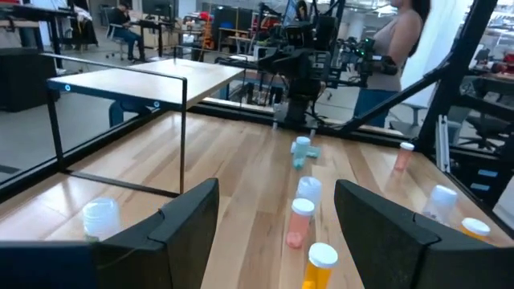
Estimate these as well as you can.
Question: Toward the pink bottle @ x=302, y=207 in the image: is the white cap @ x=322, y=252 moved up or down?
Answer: up

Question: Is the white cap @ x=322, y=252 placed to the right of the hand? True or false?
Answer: true

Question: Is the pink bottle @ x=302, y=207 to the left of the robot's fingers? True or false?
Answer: false

